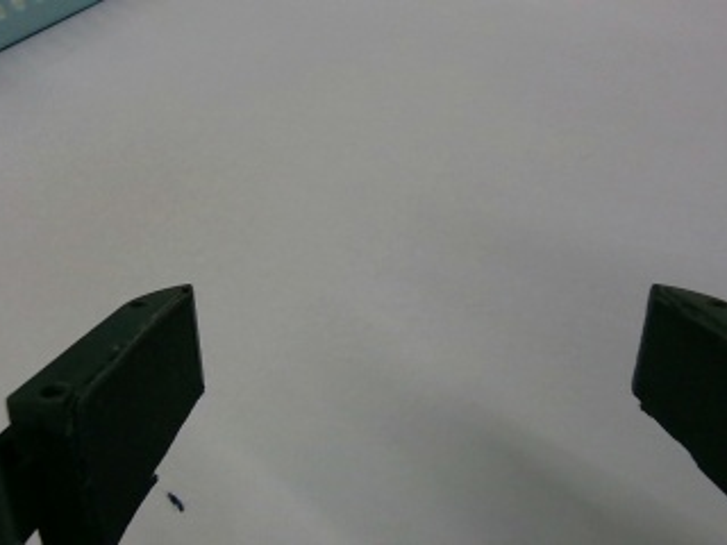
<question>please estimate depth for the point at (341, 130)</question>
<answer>about 23.4 centimetres</answer>
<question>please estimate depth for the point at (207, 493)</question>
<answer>about 13.4 centimetres</answer>
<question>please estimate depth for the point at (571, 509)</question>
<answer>about 11.9 centimetres</answer>
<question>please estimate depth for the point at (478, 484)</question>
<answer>about 12.6 centimetres</answer>
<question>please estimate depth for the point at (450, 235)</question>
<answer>about 18.2 centimetres</answer>
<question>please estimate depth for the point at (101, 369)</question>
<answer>about 6.6 centimetres</answer>
